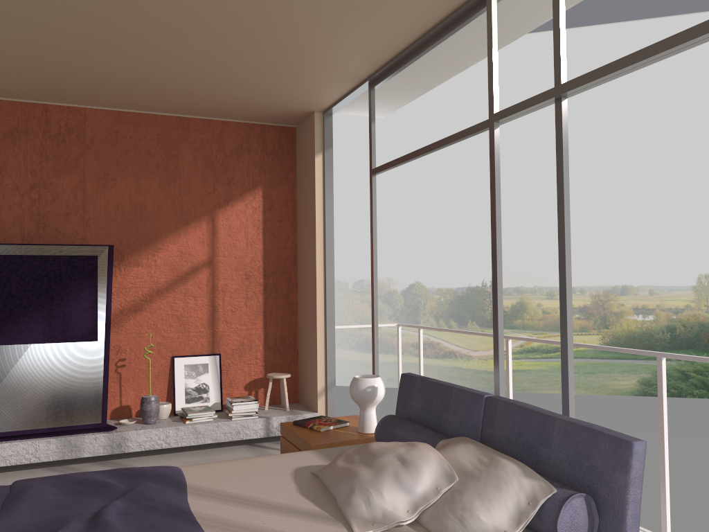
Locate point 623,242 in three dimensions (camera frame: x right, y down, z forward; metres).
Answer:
(9.10, -0.78, 20.77)

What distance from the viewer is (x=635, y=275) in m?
20.6

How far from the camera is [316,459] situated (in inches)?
126

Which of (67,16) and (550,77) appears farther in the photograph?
(550,77)

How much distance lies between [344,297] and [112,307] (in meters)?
17.9

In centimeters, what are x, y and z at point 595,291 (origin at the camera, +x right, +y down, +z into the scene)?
(824, 89, 2097)

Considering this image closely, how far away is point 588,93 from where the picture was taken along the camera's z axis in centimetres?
2122

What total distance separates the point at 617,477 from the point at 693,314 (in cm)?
2074

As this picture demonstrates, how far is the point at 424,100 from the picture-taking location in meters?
22.8

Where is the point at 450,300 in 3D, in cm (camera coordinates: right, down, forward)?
(349, 125, 2237)

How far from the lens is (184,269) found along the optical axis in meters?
5.95

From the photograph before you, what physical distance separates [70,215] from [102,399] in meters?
1.69

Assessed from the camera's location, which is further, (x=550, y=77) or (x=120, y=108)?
(x=550, y=77)

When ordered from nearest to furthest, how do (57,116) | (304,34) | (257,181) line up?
(304,34) < (57,116) < (257,181)

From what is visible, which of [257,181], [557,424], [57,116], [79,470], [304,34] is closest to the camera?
[557,424]

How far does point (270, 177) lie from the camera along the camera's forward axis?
632cm

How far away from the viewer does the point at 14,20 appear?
385 centimetres

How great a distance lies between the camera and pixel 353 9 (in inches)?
148

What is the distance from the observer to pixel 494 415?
2724 mm

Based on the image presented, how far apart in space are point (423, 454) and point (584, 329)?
65.9 feet

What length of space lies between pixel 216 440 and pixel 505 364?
17.7 m

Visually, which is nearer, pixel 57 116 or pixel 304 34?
pixel 304 34

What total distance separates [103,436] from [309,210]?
8.95 feet
